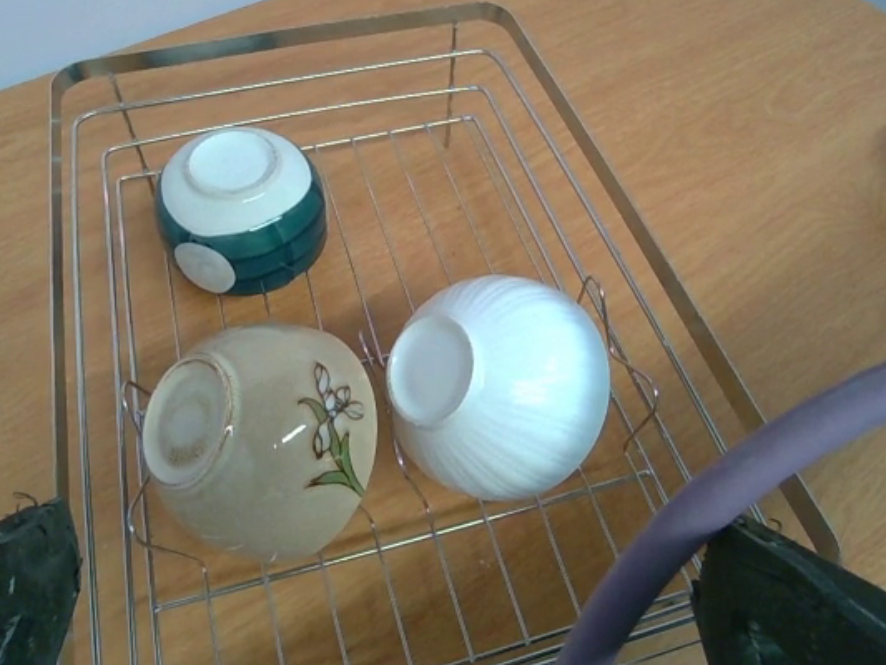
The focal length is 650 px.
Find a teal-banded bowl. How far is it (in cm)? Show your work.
Position in the image: (240, 205)
Endpoints: (157, 225), (323, 197)
Apparent span = √((323 - 157)² + (225 - 197)²) = 168 px
Physical span ≈ 10.4 cm
Depth = focal length · physical span / apparent span = 650 · 10.4 / 168 = 40.2 cm
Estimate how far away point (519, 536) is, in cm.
37.1
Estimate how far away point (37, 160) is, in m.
0.515
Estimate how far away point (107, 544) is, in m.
0.363
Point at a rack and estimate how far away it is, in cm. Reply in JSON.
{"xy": [457, 162], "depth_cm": 52.3}
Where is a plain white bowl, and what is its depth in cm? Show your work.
Position in the image: (499, 374)
Endpoints: (498, 276), (498, 499)
Apparent span = 499 - 276 = 223 px
Physical span ≈ 10.8 cm
Depth = focal length · physical span / apparent span = 650 · 10.8 / 223 = 31.5 cm
